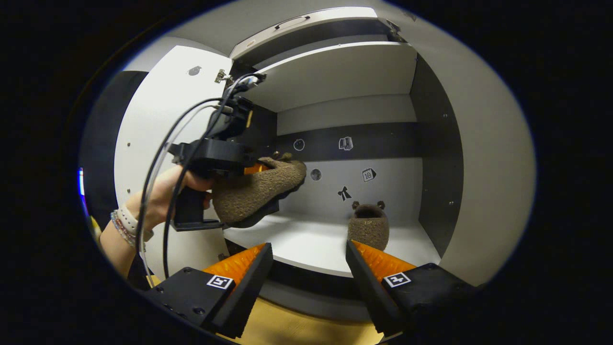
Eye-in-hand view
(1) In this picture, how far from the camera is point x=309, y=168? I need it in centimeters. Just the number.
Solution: 50.6
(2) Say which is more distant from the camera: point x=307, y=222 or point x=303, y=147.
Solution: point x=303, y=147
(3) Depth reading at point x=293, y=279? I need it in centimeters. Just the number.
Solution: 37.3
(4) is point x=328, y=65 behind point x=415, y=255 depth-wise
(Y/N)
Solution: Y
